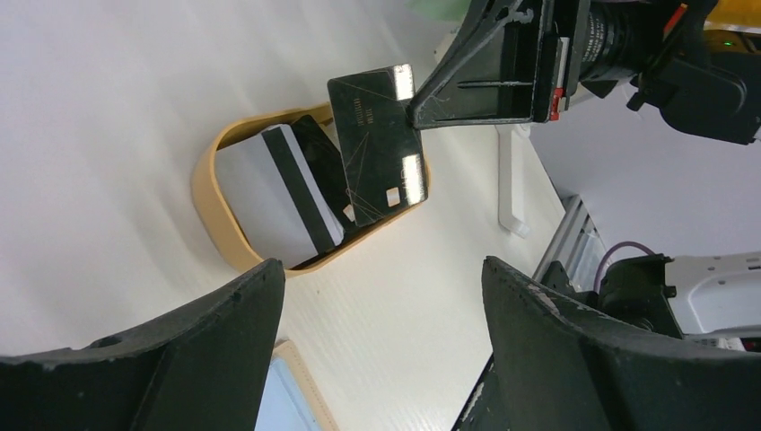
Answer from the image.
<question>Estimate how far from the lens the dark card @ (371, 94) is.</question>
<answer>21.2 centimetres</answer>
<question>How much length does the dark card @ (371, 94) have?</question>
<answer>8.1 centimetres</answer>
